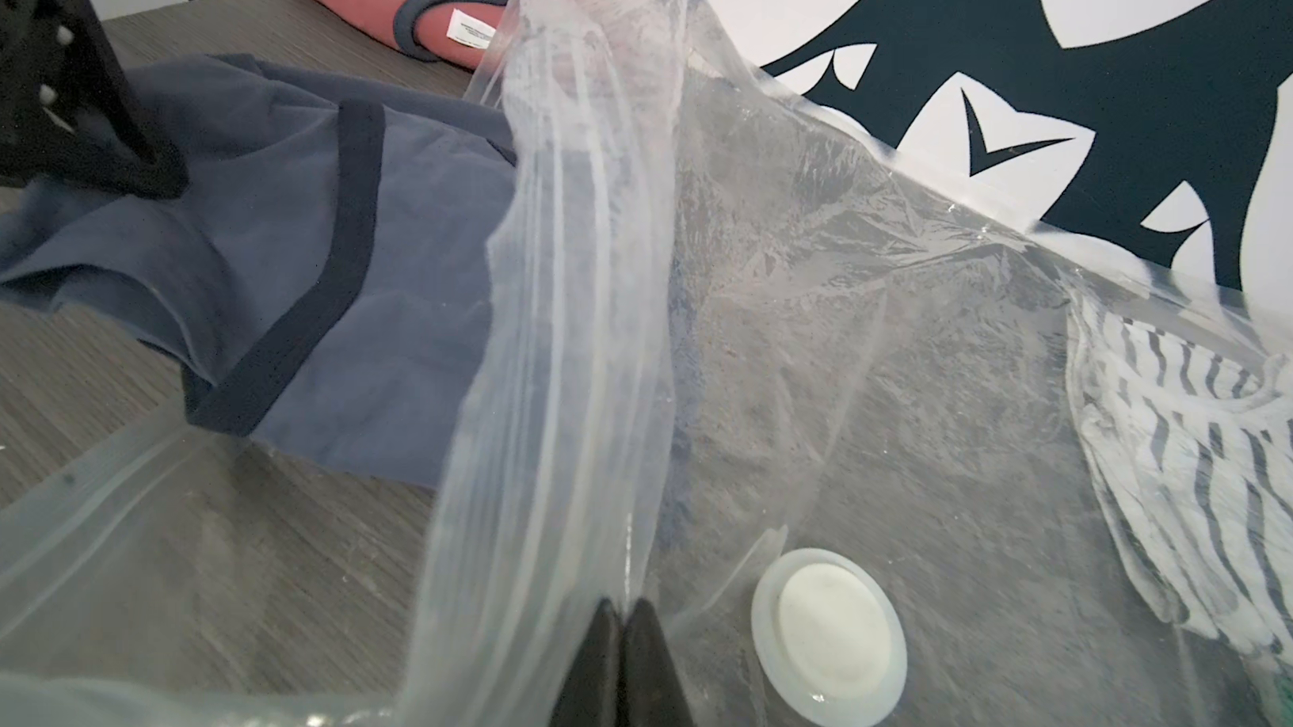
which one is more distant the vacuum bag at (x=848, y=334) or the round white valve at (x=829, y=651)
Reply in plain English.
Measured from the camera, the farther of the vacuum bag at (x=848, y=334) and the round white valve at (x=829, y=651) is the vacuum bag.
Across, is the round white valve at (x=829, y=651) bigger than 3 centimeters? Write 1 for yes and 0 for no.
1
